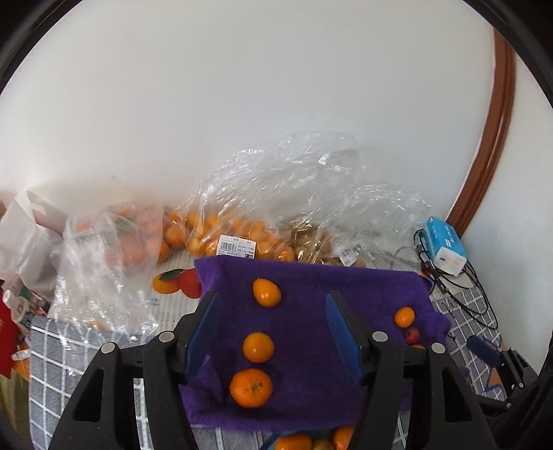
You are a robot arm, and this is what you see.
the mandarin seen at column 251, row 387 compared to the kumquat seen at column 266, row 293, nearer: the mandarin
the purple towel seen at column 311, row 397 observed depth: 7 inches
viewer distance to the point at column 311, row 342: 9 inches
